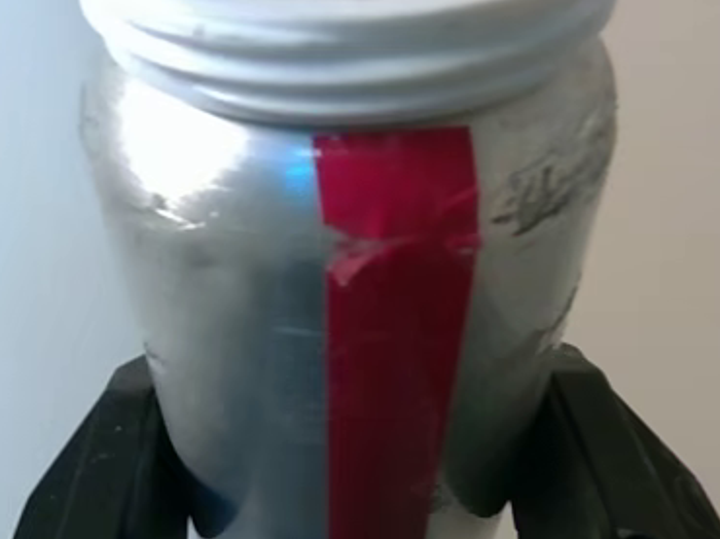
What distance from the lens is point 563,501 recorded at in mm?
87

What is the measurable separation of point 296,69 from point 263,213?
0.037ft

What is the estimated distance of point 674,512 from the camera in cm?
7.7

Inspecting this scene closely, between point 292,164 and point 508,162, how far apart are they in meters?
0.017

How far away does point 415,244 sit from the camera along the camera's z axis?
0.200ft

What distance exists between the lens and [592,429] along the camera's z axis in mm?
88

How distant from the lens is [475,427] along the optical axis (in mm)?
79

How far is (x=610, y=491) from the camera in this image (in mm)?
79

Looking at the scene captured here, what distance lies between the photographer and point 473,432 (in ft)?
0.262

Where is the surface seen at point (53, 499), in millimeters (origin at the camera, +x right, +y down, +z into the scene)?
(-33, 25, 78)

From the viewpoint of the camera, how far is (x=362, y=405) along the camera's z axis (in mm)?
72

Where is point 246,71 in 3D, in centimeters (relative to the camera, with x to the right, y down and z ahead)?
(-0.8, -1.4, 5.5)

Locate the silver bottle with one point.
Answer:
(345, 306)
